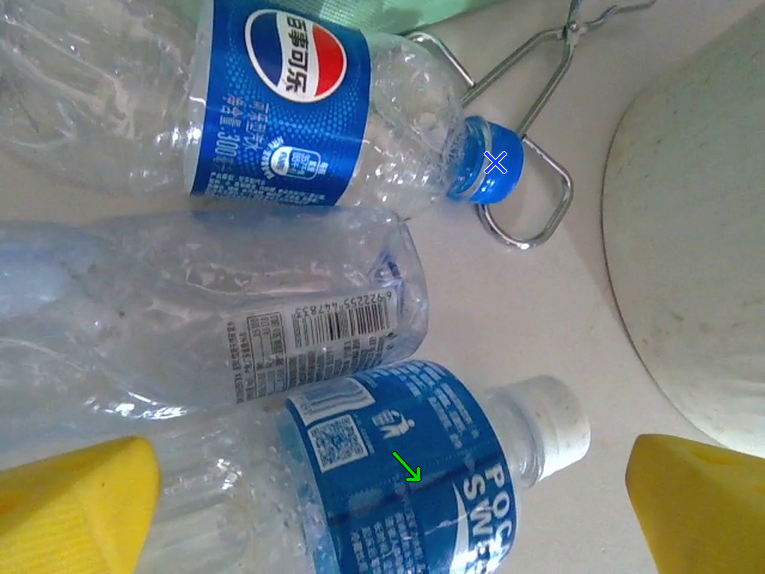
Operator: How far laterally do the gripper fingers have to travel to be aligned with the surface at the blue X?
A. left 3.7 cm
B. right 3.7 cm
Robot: B.
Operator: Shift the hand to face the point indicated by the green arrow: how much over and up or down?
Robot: Right 0.7 cm, then down 1.5 cm.
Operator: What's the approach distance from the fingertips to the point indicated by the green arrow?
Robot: 0.9 cm.
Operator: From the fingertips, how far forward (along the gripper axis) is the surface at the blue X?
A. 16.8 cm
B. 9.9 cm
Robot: B.
